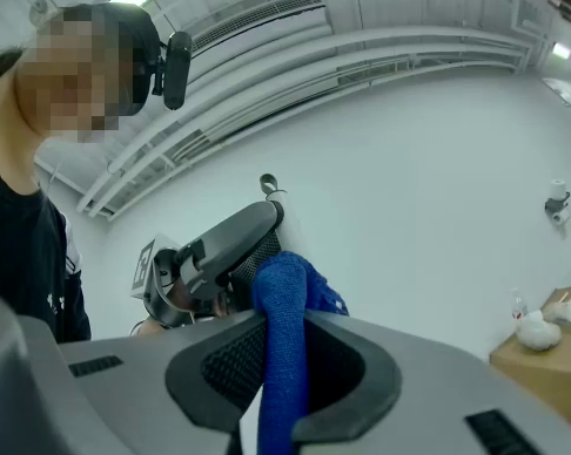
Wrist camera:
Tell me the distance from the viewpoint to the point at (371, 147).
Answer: Maybe 1018 millimetres.
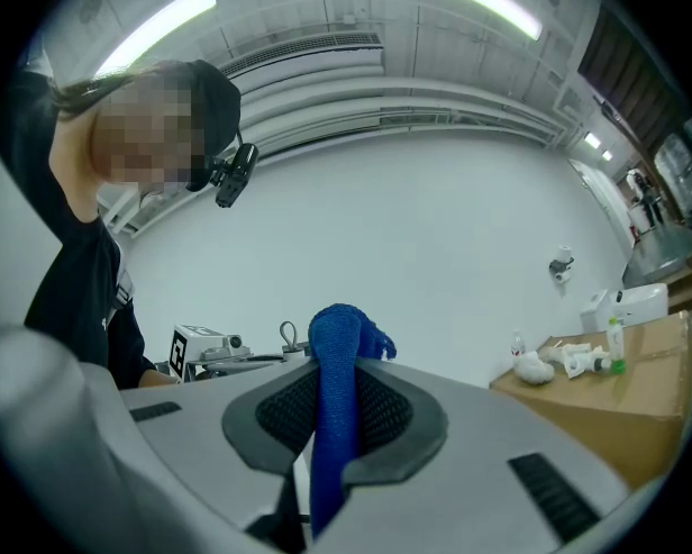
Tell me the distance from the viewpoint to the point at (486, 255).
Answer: Maybe 846 millimetres.
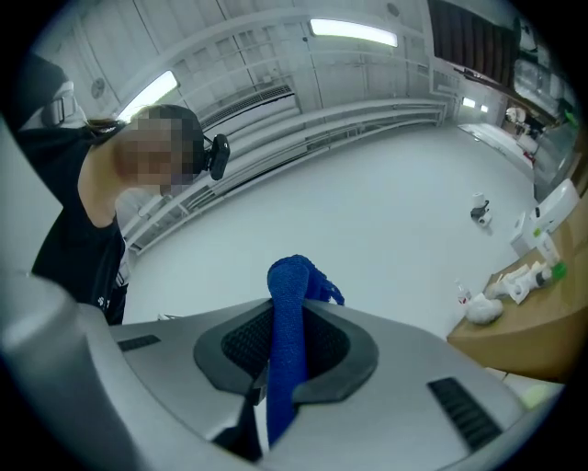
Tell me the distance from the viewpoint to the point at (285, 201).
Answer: Maybe 1295 millimetres.
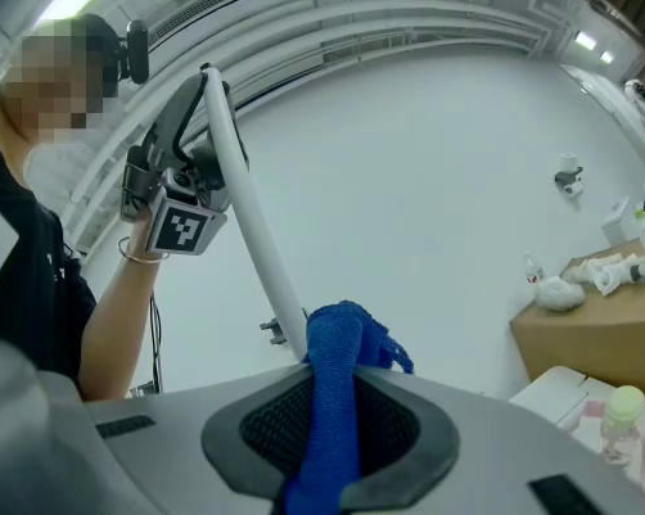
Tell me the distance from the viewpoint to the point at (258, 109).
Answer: Maybe 1311 millimetres.
